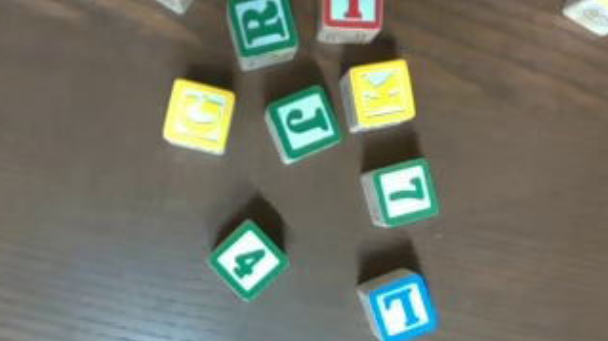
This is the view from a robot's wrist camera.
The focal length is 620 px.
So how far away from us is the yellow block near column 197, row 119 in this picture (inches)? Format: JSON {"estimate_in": 12.0}
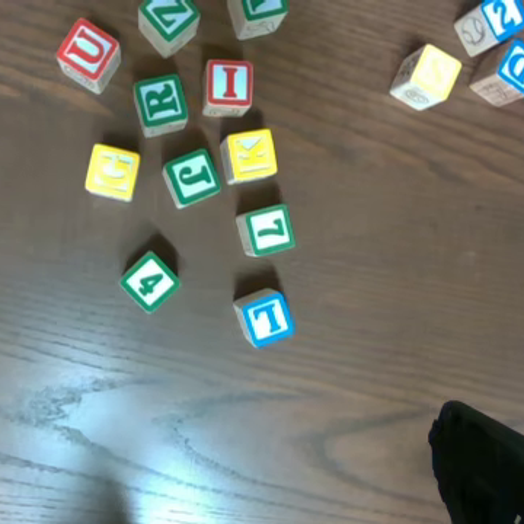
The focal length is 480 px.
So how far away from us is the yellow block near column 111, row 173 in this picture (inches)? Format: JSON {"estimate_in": 12.0}
